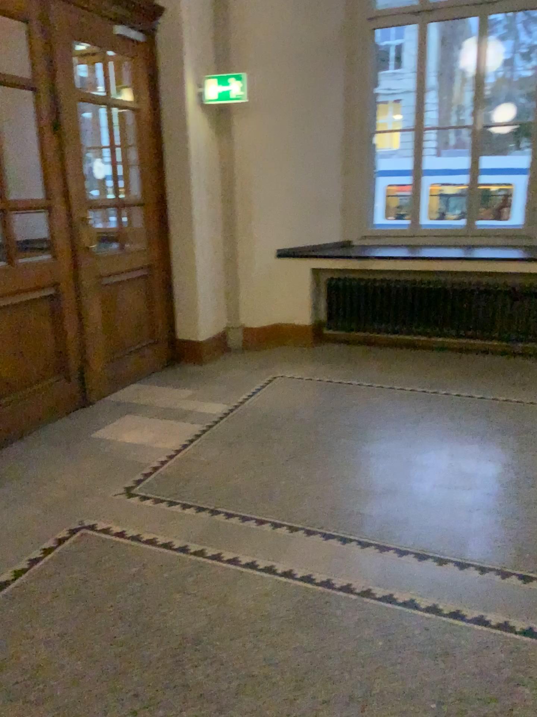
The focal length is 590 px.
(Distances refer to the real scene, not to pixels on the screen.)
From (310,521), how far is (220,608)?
0.68m

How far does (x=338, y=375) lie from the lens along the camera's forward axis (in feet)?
15.6

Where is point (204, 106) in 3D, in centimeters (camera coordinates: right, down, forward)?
(-53, -204, 496)

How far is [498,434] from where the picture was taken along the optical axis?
3639 millimetres

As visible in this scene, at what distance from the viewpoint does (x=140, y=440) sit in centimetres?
364

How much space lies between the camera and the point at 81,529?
266 centimetres

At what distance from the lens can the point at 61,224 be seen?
12.8ft

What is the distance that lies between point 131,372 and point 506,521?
121 inches

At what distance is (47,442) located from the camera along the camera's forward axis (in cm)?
362

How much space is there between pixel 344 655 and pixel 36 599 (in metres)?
1.16

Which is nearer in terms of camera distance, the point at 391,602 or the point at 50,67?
the point at 391,602

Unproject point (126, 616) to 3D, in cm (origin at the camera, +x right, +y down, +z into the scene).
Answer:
(-51, 95, 213)

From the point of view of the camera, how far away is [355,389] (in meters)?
4.46

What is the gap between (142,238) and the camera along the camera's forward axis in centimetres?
479

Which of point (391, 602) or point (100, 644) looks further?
point (391, 602)

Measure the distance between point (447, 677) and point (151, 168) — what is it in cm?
414

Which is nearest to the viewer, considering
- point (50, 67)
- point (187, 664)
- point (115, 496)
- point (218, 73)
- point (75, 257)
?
point (187, 664)

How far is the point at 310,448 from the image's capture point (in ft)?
11.4

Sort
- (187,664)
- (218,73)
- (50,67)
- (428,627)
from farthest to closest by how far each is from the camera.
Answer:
(218,73) > (50,67) > (428,627) > (187,664)

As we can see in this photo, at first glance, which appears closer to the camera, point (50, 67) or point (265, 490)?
point (265, 490)

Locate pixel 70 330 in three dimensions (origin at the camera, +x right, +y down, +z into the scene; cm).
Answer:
(-136, -14, 407)

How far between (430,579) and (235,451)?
147cm

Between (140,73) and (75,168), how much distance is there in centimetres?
110
